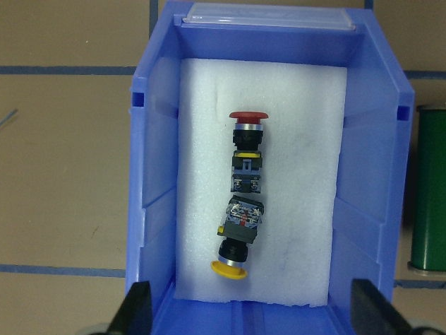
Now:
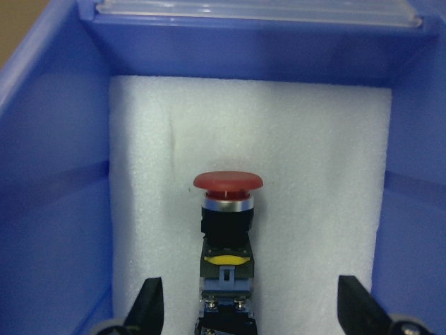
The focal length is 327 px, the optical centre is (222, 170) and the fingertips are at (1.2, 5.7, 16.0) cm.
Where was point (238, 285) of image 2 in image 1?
[253, 172]
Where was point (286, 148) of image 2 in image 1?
[283, 101]
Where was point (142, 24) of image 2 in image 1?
[205, 28]
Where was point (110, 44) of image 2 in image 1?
[186, 40]
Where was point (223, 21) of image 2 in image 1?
[249, 26]
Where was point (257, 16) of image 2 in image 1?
[266, 24]
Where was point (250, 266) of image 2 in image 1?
[260, 161]
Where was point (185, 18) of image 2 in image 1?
[228, 24]
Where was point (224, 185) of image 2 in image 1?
[246, 114]
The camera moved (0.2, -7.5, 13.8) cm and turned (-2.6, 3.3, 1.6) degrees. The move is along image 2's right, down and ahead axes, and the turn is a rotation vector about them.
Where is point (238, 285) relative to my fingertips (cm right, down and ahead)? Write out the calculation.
Same point in image 1: (253, 172)
Lens distortion: small
Corrected for the turn = (253, 172) rotated by (2.6, -3.3, -1.6) degrees = (234, 157)
Shift in y = 157 - 285 = -128 px
Pixels from centre = 157 - 170 = -13 px
Depth = (focal length · move down - pixels from centre · move ahead) / shift = (327 · (-7.5) - (-13) · 13.8) / (-128) = (-2452.5 - (-179.4)) / (-128) = -2273.1 / (-128) = 17.8 cm
Right of the camera = (x - centre x) · depth / focal length = (238 - 222) · 17.8 / 327 = 0.9 cm
Down from the camera = (y - centre y) · depth / focal length = (285 - 170) · 17.8 / 327 = 6.3 cm
Offset = (right, down, depth) - fingertips = (0.9, 6.3, 17.8) - (1.2, 5.7, 16.0) = (-0.3, 0.6, 1.8) cm
If I closed now, would that point be between the fingertips? no
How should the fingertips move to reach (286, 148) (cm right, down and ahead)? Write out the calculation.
Same point in image 1: (283, 101)
Lens distortion: small
Corrected for the turn = (283, 101) rotated by (2.6, -3.3, -1.6) degrees = (262, 85)
Shift in y = 85 - 148 = -63 px
Pixels from centre = 85 - 170 = -85 px
Depth = (focal length · move down - pixels from centre · move ahead) / shift = (327 · (-7.5) - (-85) · 13.8) / (-63) = (-2452.5 - (-1173)) / (-63) = -1279.5 / (-63) = 20.3 cm
Right of the camera = (x - centre x) · depth / focal length = (286 - 222) · 20.3 / 327 = 4.0 cm
Down from the camera = (y - centre y) · depth / focal length = (148 - 170) · 20.3 / 327 = -1.4 cm
Offset = (right, down, depth) - fingertips = (4.0, -1.4, 20.3) - (1.2, 5.7, 16.0) = (2.8, -7.1, 4.3) cm
If I closed now, would that point be between the fingertips? no
